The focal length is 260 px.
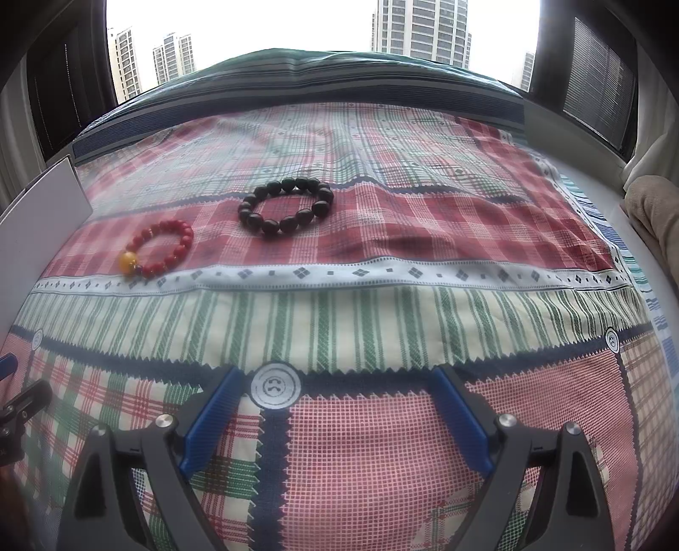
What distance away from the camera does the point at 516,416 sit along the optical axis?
93 millimetres

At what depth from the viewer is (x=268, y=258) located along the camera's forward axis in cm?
15.9

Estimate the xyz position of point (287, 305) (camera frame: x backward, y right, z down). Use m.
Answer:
(-0.135, -0.025, 0.007)

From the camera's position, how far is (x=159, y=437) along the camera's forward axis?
0.056 meters

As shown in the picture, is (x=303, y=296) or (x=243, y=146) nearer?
(x=303, y=296)

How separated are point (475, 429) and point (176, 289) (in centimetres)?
16.9

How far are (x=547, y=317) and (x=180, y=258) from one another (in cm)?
25.3

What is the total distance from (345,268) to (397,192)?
0.353 feet

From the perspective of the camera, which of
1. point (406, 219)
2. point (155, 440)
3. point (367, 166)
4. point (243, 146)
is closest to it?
point (155, 440)

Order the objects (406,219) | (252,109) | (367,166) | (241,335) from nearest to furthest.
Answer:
(241,335), (406,219), (367,166), (252,109)

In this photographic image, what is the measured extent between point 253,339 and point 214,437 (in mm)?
56

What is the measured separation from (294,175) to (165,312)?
167mm

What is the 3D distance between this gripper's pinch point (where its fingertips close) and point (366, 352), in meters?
0.019

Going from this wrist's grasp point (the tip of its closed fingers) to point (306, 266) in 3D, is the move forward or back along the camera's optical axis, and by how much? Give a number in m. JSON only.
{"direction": "forward", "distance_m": 0.021}

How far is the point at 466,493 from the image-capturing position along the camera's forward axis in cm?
7.3

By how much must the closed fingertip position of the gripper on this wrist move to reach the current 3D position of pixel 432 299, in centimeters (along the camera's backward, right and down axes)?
(-0.6, 5.2, -3.3)

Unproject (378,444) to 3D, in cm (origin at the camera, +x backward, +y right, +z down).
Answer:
(-9.1, 1.7, 6.1)

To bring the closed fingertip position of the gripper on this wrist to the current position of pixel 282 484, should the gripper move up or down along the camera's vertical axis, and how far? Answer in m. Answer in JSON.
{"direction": "down", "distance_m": 0.037}

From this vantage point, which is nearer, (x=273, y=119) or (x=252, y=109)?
(x=273, y=119)

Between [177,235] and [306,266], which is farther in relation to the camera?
[177,235]

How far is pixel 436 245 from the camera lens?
0.524 ft

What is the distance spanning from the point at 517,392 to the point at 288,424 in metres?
0.111

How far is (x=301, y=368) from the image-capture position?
11.4 cm

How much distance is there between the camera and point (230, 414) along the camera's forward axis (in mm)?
92

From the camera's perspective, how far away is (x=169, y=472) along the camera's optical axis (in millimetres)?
44

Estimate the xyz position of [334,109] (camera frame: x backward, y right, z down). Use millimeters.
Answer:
(-379, -1, -324)

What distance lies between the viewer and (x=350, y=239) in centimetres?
16.3
